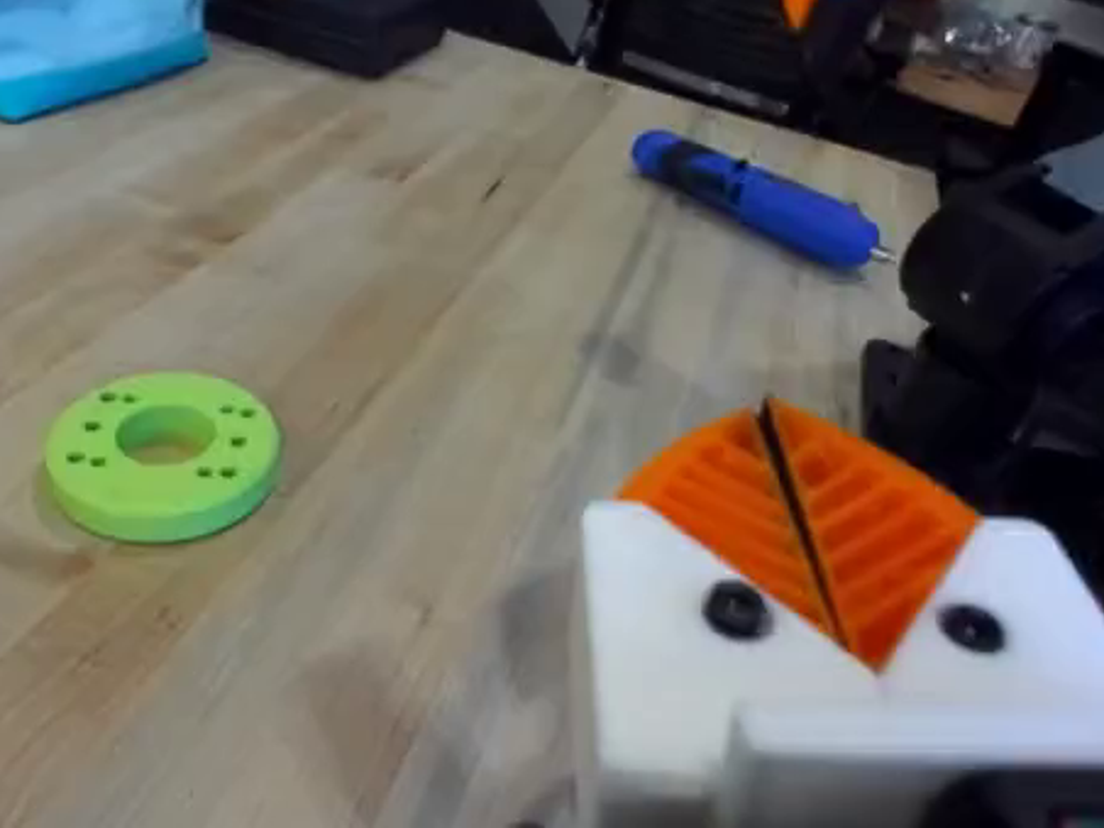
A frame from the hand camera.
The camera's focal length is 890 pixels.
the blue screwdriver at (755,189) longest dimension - 0.209 m
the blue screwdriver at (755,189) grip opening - 0.044 m
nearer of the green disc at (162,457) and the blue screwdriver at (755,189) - the green disc
